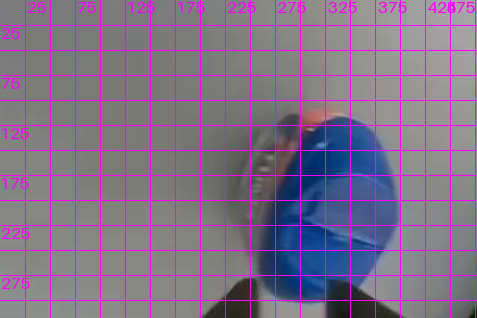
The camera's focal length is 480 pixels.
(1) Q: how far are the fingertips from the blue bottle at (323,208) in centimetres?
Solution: 4.7cm.
